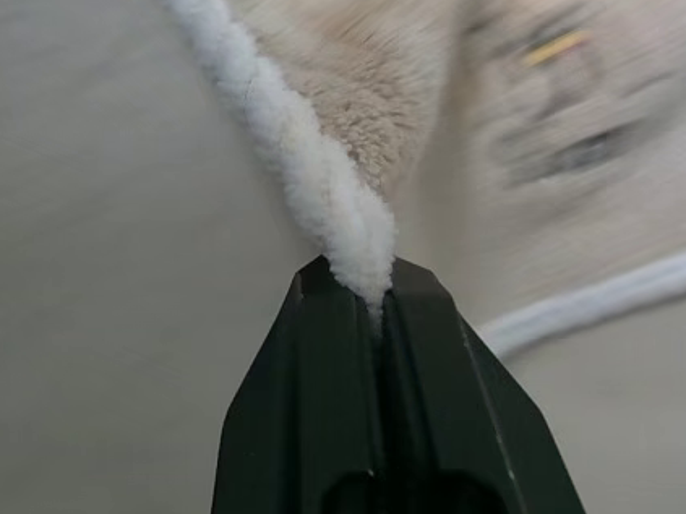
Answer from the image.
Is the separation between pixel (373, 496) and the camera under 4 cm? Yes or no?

no

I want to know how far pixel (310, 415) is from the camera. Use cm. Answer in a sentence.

The camera is 6.4 cm from pixel (310, 415).

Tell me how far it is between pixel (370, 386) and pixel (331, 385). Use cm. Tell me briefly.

Roughly 0.4 cm.

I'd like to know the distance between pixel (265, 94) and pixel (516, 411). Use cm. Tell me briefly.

Somewhere around 5.1 cm.

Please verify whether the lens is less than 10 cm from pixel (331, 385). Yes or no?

yes

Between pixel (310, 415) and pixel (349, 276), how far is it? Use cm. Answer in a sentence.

I'd say 2.1 cm.

